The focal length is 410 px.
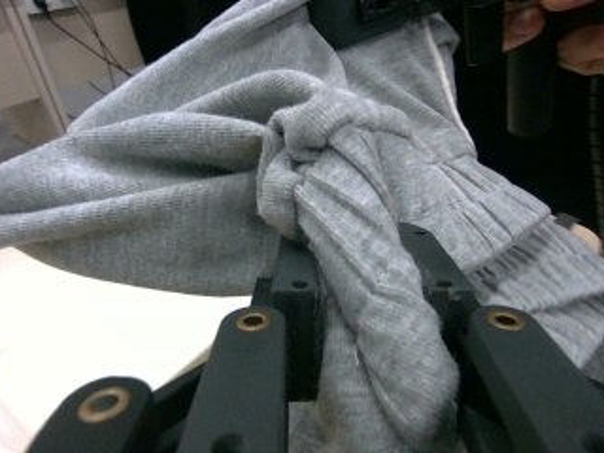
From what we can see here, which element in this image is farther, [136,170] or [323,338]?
[136,170]

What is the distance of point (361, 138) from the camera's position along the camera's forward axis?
9.4 cm

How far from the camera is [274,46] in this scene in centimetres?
16.4

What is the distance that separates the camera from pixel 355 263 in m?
0.081

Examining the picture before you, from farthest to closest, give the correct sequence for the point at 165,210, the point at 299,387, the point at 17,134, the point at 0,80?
1. the point at 17,134
2. the point at 0,80
3. the point at 165,210
4. the point at 299,387

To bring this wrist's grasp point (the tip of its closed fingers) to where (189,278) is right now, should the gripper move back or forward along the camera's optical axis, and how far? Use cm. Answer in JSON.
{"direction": "forward", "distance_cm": 2.0}

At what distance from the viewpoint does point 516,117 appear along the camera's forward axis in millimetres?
235

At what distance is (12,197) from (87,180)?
2.4cm

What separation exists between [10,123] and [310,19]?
2.556 meters

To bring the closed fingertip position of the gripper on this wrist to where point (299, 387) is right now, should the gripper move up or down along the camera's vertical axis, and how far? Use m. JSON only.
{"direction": "down", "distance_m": 0.025}

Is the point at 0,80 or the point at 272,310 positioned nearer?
the point at 272,310

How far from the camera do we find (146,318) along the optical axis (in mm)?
366

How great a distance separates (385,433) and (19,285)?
1.202 ft

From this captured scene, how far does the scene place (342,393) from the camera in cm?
7.7

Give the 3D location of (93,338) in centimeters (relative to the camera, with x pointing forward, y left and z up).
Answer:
(35.1, 17.5, -9.4)

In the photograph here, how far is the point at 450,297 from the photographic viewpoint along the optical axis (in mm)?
75

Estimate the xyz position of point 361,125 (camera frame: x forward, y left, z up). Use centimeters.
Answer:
(9.7, -1.4, 2.4)

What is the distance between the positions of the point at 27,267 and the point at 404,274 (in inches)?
14.21

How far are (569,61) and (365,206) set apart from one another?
19.1 centimetres

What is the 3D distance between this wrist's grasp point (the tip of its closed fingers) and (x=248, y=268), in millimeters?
36

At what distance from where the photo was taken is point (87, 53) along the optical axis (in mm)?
1969

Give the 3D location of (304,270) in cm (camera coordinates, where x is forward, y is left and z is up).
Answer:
(8.6, -0.1, -0.9)

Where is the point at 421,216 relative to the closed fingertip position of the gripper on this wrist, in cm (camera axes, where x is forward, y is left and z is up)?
(0.2, -1.9, 1.0)

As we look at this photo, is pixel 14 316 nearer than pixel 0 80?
Yes

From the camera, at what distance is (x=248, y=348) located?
0.065 m

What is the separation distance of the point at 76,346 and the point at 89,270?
10.07 inches

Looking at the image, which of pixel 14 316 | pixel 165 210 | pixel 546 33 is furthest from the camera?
pixel 14 316
